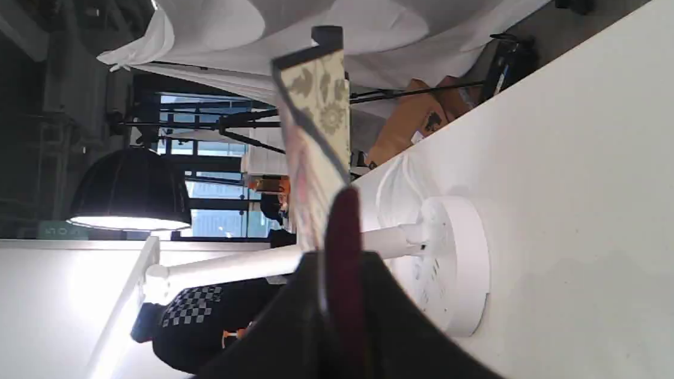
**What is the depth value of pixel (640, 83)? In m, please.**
0.337 metres

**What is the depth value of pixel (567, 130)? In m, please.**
0.413 metres

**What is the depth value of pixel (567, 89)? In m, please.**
0.415 metres

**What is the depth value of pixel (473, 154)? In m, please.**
0.574 metres

